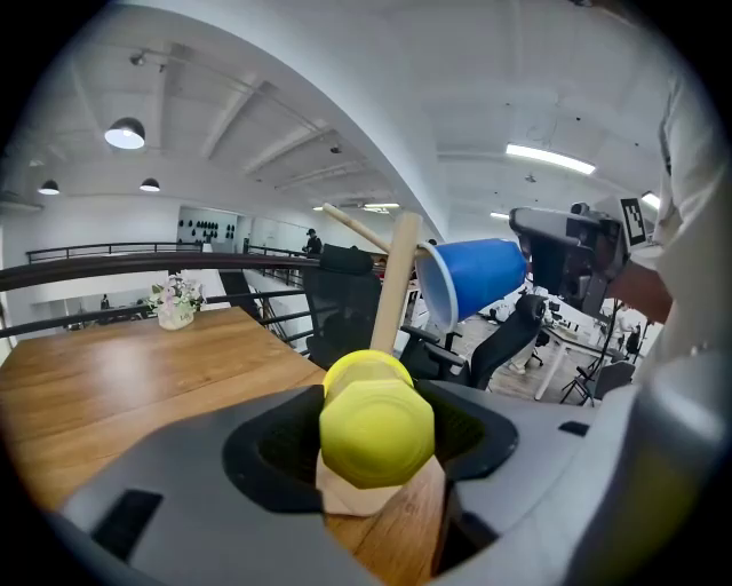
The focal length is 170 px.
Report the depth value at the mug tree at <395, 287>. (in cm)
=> 13.6 cm
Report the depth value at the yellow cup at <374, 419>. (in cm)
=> 7.6 cm
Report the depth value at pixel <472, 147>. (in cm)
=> 231.3 cm
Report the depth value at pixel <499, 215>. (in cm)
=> 345.2 cm
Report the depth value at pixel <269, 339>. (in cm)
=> 52.1 cm
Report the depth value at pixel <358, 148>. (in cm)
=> 143.2 cm
